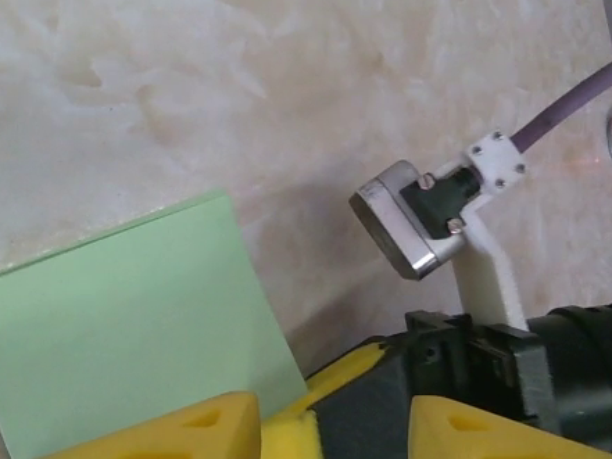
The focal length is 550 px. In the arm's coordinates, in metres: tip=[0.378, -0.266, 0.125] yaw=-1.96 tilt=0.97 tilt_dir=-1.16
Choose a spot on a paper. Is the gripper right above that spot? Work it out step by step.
Paper: at (140, 322)
Going straight down, the gripper lands at: (83, 372)
Offset right in the picture ~ 0.017 m
Offset up in the picture ~ 0.016 m
Picture right, in the arm's axes = (cos(yaw), sin(yaw)) = (cos(-1.96), sin(-1.96)) = (-0.379, -0.925)
Picture up, in the arm's axes = (-sin(yaw), cos(yaw)) = (0.925, -0.379)
Move = offset right * picture right + offset up * picture up = 0.017 * (-0.379, -0.925) + 0.016 * (0.925, -0.379) = (0.008, -0.022) m
Goal = tip + move = (0.378, -0.266) + (0.008, -0.022) = (0.386, -0.288) m
Distance to move = sqrt(0.008**2 + (-0.022)**2) = 0.023 m
Lined up (within 0.02 m)? 0.023 >= 0.02, so no
